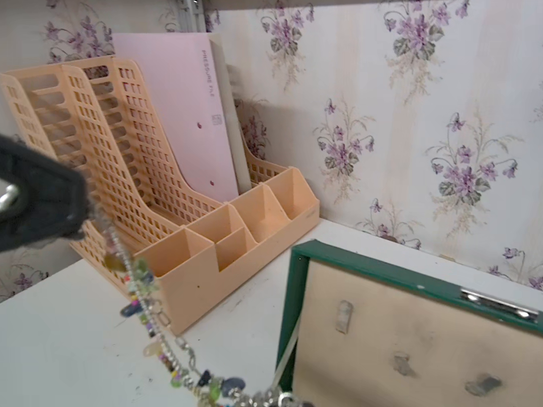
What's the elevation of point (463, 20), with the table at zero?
~30.3 cm
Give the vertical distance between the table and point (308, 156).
~9.2 cm
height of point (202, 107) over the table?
~22.3 cm
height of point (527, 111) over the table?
~20.8 cm
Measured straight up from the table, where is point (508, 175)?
~12.8 cm
